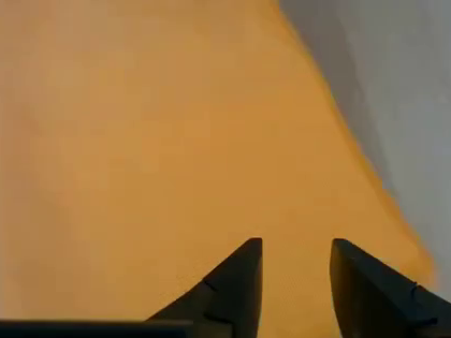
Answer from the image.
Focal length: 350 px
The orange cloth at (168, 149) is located 12.5 centimetres from the end effector's fingertips.
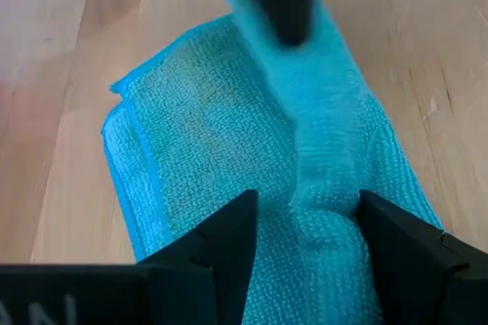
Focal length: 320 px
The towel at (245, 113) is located 5.1 centimetres from the end effector's fingertips.
